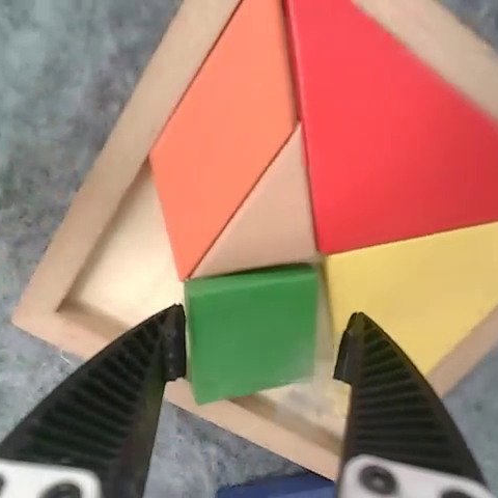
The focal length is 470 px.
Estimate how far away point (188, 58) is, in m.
0.109
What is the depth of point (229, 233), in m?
0.123
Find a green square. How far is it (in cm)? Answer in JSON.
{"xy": [251, 348], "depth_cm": 13.1}
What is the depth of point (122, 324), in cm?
14.1
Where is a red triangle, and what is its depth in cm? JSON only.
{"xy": [405, 136], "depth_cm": 11.4}
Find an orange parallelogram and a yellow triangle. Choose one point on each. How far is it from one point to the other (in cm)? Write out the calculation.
Orange parallelogram: at (228, 136), depth ≈ 11.3 cm
Yellow triangle: at (436, 281), depth ≈ 12.9 cm
Difference in the image plane ≈ 6.8 cm
Depth difference = 12.9 - 11.3 = 1.6 cm
Distance = √(difference in the image plane² + depth difference²) = √(6.8² + 1.6²) = 7.0 cm
